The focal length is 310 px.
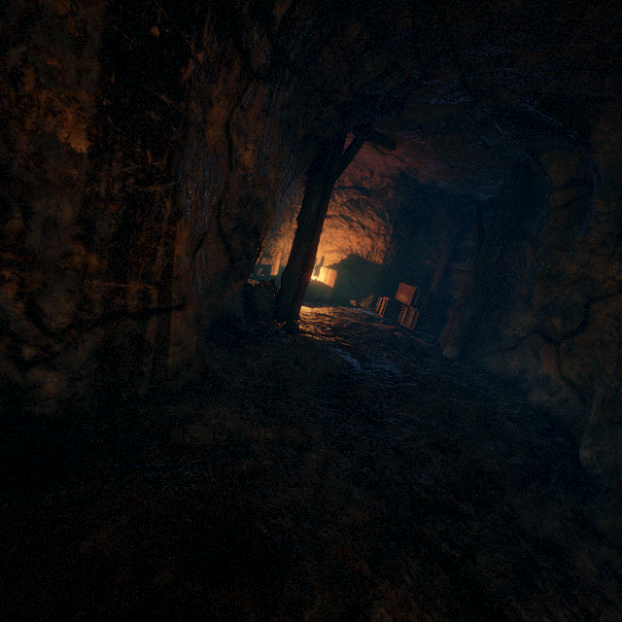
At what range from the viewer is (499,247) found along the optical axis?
22.8ft

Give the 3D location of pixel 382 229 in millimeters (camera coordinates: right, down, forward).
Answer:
(2457, -2791, 10695)

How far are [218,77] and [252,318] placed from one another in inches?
169

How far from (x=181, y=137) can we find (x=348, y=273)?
30.3ft

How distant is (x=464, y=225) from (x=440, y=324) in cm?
335

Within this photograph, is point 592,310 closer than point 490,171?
Yes

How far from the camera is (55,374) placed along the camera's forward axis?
2.27 m

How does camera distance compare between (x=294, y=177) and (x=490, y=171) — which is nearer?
(x=294, y=177)

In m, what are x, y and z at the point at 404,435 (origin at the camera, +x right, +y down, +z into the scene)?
(1.02, 1.36, 3.40)

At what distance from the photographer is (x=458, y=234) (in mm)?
10219

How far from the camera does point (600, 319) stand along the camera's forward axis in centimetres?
443

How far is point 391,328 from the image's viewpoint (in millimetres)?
8273

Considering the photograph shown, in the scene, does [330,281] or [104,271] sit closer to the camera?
[104,271]

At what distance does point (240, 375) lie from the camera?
150 inches

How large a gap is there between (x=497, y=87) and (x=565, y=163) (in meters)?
1.82

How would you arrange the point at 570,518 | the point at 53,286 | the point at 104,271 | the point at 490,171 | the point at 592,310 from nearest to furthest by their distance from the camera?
the point at 53,286, the point at 104,271, the point at 570,518, the point at 592,310, the point at 490,171

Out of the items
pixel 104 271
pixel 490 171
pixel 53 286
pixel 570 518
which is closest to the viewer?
pixel 53 286

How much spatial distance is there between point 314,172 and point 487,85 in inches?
116

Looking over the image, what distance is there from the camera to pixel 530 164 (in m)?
6.58

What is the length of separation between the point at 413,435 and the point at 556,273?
4.11 metres

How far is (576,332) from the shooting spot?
15.7 ft

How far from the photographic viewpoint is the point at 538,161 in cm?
541

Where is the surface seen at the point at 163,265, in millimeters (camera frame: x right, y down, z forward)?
(-1242, -381, 2623)
